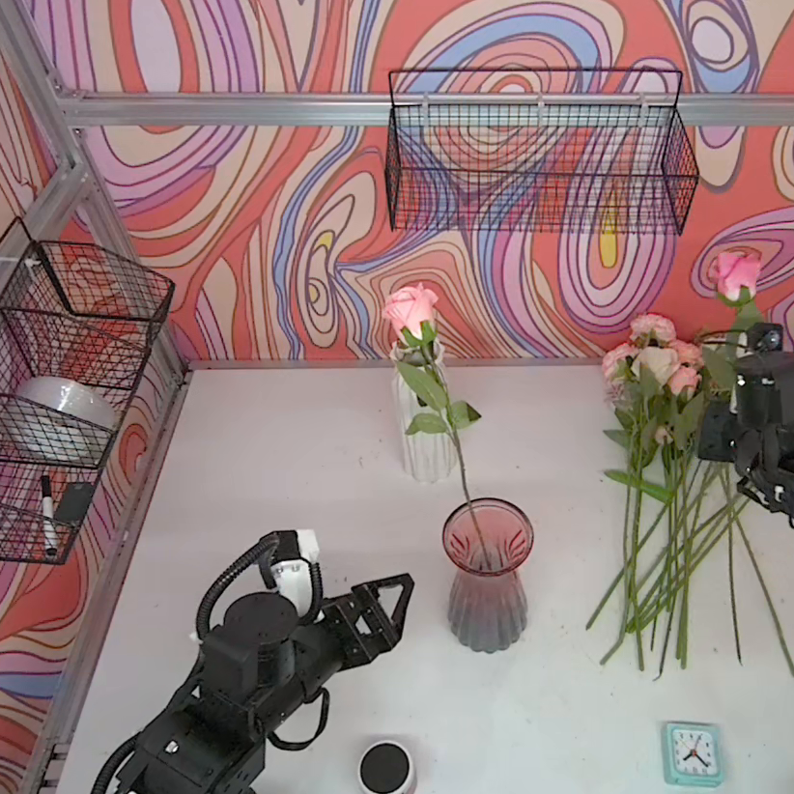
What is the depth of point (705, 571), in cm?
97.3
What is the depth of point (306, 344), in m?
1.250
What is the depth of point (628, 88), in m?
0.942
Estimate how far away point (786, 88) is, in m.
0.940
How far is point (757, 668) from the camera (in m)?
0.892
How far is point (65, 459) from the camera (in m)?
0.762
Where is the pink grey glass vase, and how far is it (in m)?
(487, 541), 0.820 m
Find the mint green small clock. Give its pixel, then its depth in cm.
(693, 750), 80.9 cm
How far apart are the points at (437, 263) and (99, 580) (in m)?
0.687
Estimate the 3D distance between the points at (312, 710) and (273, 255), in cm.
73.8
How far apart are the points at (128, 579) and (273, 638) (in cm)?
53.3
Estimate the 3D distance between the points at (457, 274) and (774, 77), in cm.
52.4
